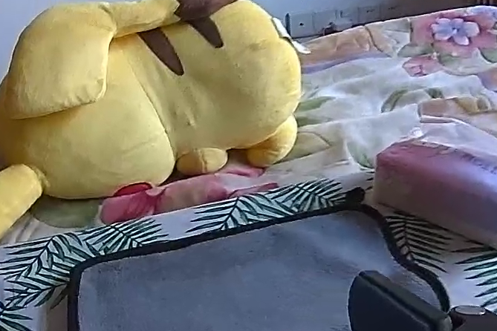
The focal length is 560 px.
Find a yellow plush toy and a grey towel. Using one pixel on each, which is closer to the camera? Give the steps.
Yellow plush toy: at (110, 94), depth ≈ 62.0 cm
Grey towel: at (197, 315), depth ≈ 42.7 cm
Comparison: 42.7 < 62.0
Closer to the camera: grey towel
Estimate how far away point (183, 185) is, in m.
0.652
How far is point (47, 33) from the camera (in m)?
0.602
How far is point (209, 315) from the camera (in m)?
0.425
